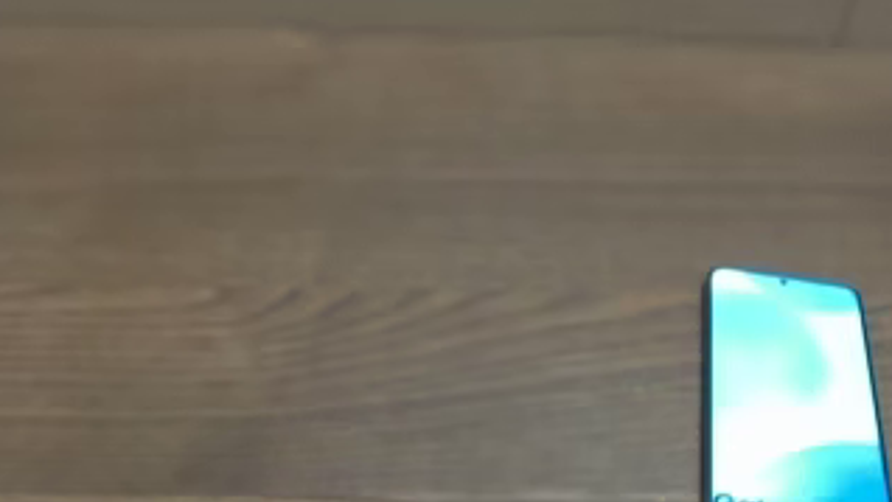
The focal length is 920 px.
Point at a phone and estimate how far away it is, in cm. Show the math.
Position in the image: (798, 497)
Endpoints: (705, 417), (879, 417)
Span in pixels = 879 - 705 = 174 px
Actual span: about 7.7 cm
Distance = focal length * actual span / span in pixels = 920 * 7.7 / 174 = 40.7 cm
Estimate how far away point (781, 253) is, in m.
0.483
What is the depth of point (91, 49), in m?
0.590
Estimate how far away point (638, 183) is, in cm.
51.7
